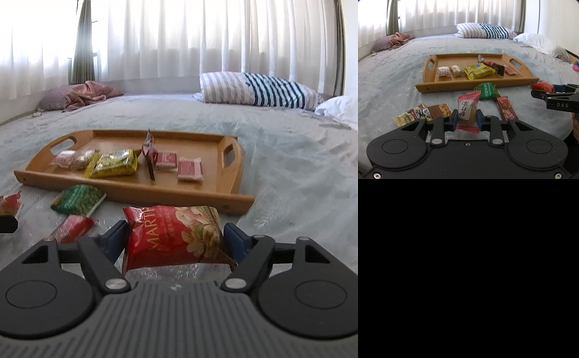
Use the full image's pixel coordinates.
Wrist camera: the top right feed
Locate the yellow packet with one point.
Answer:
(478, 71)

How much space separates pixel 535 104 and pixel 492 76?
6.05 inches

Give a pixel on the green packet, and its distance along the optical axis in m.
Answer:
(487,90), 0.231 m

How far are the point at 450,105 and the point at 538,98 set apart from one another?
189mm

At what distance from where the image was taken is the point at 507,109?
7.25 inches

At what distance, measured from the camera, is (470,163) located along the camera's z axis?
1.65 inches

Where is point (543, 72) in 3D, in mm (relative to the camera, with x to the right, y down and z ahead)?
(351, -66, 384)

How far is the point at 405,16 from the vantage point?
3.722ft

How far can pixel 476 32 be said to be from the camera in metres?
1.13

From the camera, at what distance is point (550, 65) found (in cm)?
52.0

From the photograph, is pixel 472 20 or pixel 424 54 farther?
pixel 472 20

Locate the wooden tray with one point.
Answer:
(454,85)

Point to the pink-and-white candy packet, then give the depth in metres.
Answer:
(467, 110), 0.141 metres

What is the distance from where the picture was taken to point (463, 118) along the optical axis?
138mm

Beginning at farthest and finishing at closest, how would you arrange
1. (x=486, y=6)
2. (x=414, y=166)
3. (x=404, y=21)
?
(x=486, y=6) → (x=404, y=21) → (x=414, y=166)

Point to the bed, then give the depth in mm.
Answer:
(392,76), 277 mm

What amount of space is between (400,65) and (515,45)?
1010mm

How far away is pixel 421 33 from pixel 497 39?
1181mm

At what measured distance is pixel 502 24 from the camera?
153.3 centimetres

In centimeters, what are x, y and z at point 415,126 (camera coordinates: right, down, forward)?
(-5.0, 3.7, 8.3)

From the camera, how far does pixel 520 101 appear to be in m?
0.23

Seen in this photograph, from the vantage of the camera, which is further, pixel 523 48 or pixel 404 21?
pixel 404 21
